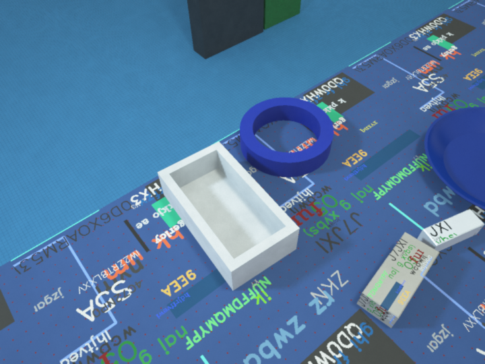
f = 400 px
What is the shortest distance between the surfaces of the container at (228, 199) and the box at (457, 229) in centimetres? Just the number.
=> 11.6
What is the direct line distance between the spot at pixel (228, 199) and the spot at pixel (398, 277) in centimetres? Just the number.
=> 17.4
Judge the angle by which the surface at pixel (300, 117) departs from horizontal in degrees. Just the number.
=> 90
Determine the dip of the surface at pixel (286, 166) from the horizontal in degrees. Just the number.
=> 89
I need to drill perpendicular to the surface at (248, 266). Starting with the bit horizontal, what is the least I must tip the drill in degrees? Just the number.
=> 0
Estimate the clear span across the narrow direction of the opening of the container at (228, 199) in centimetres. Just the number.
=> 5.5
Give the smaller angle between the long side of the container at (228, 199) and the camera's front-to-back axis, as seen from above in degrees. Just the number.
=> 33
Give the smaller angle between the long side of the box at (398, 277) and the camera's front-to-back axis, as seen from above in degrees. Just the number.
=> 42
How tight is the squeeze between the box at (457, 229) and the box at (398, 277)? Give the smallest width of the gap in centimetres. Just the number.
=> 0.8
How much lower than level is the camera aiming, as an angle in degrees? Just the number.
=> 51
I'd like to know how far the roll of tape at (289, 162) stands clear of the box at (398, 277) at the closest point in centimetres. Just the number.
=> 11.6
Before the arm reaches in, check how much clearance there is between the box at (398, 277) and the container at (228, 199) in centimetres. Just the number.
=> 7.1
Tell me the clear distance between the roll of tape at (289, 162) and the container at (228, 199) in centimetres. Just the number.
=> 2.7
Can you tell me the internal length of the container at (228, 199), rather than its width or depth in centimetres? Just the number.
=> 11.4
